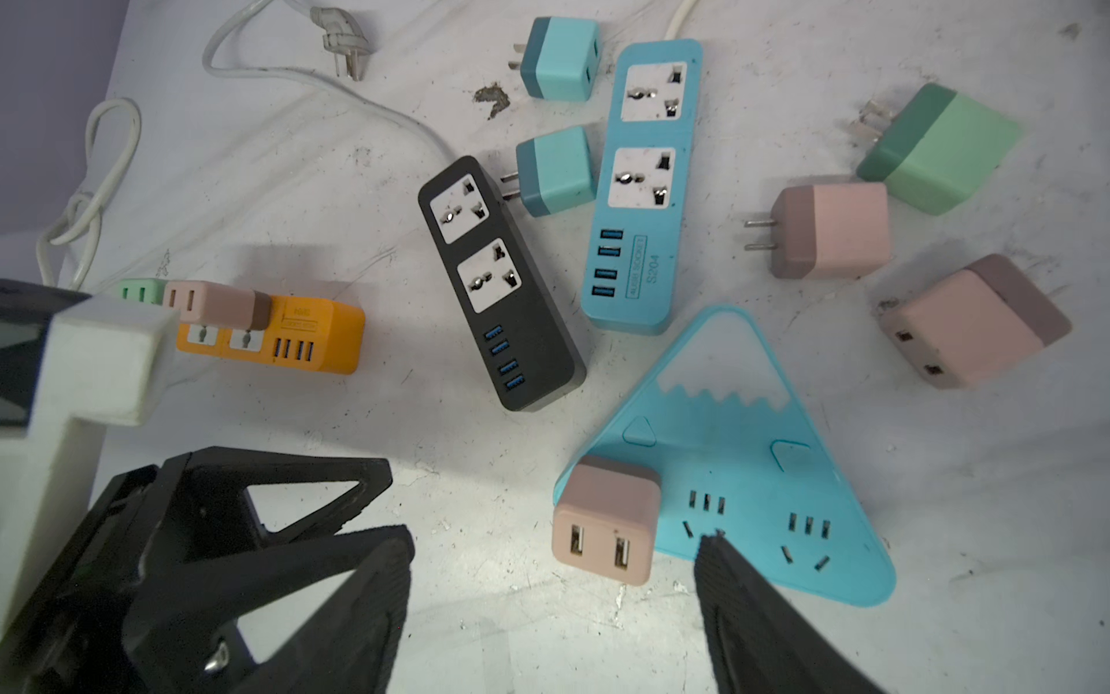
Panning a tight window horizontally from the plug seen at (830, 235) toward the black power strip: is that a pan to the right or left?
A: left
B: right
A

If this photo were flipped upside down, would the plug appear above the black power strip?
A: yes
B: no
B

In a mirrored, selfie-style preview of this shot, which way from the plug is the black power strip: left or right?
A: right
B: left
A

